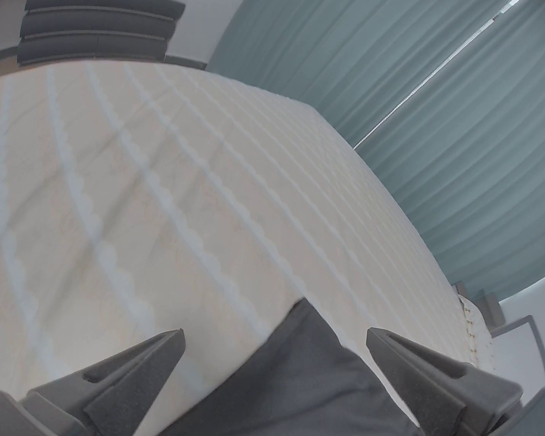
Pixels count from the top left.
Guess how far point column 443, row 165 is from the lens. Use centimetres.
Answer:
100.3 centimetres
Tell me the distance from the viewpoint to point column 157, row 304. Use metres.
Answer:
0.132 metres
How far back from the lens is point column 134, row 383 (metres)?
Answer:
0.044 metres
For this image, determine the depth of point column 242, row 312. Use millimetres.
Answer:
168 millimetres
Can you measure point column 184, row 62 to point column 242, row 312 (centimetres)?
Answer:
230.3 centimetres
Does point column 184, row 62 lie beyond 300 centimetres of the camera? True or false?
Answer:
false
